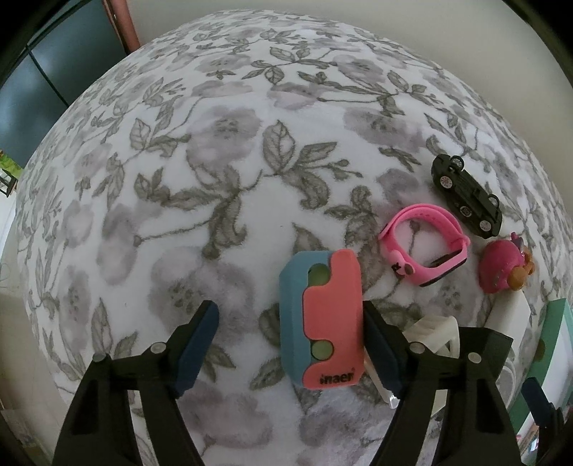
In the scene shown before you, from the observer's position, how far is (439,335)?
0.08 m

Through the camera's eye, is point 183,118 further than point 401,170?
Yes

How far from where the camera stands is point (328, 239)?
0.13 meters

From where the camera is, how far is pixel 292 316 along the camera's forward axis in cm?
9.9

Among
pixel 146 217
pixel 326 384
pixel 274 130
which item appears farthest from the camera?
pixel 274 130

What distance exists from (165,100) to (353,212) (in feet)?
0.76

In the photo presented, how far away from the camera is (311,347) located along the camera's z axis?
9.3 cm

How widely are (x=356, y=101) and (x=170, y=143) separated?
174 mm

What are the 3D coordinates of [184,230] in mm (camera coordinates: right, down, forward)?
(-67, -3, 135)

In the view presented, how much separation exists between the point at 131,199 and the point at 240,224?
9.9 cm

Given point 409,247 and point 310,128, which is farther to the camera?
point 310,128

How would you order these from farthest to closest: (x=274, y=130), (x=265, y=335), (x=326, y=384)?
(x=274, y=130)
(x=265, y=335)
(x=326, y=384)

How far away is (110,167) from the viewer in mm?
159

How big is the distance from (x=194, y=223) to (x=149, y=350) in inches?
3.54

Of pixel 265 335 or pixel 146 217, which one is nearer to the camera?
pixel 265 335

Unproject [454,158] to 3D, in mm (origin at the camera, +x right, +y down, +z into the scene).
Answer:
(133, -62, 131)

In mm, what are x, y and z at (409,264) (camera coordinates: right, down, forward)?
(70, 17, 110)

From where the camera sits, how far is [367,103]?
176 millimetres

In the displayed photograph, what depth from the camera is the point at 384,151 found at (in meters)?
0.15

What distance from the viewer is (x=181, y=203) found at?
0.464ft

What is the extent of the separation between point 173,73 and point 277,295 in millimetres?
308

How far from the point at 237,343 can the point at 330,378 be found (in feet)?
0.18

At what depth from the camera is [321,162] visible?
15.0cm
